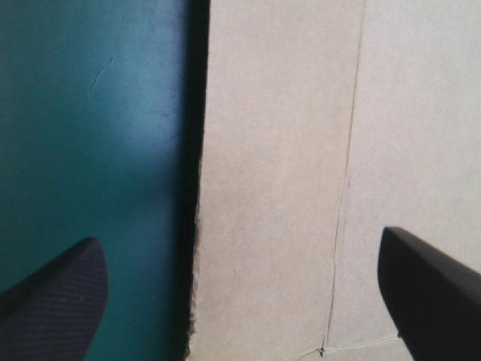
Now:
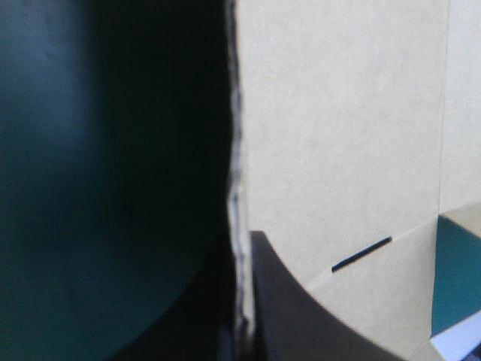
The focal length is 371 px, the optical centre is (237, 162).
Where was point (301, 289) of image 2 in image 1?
on the gripper
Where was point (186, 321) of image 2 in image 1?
on the gripper
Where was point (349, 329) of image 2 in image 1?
on the gripper
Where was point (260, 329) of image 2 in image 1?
on the gripper
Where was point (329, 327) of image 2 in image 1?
on the gripper
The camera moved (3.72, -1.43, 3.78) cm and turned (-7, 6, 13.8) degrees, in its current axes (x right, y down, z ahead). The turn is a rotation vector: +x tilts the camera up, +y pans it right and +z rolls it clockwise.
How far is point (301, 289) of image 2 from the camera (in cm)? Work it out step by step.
In image 1: it moves with the camera, so can't triangulate
Depth ≈ 8.2 cm
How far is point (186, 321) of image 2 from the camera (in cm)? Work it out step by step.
In image 1: it moves with the camera, so can't triangulate
Depth ≈ 7.1 cm
